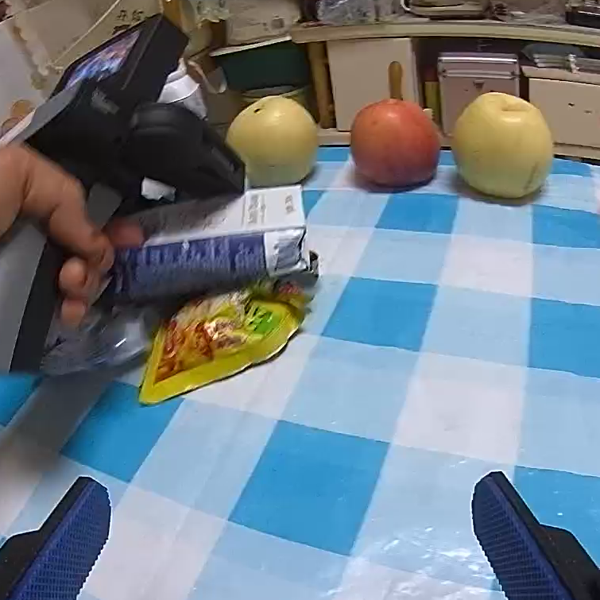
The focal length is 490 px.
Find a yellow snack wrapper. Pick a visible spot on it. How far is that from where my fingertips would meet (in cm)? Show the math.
Where the fingertips would meet: at (300, 483), depth ≈ 12.9 cm
Yellow snack wrapper: at (220, 332), depth ≈ 25.4 cm
Forward = object depth - fingertip depth = 25.4 - 12.9 = 12.5 cm
Right of the fingertips ≈ -4.1 cm
Down from the fingertips ≈ -4.5 cm
Distance = √(forward² + right² + down²) = √(12.5² + (-4.1)² + (-4.5)²) = 13.9 cm
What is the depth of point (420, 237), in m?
0.321
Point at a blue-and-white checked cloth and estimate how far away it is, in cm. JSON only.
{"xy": [570, 340], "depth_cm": 23.1}
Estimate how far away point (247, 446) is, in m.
0.227
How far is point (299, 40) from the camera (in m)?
1.203
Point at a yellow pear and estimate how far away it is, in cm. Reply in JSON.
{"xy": [502, 145], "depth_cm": 30.2}
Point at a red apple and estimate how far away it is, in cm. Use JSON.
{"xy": [395, 141], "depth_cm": 34.3}
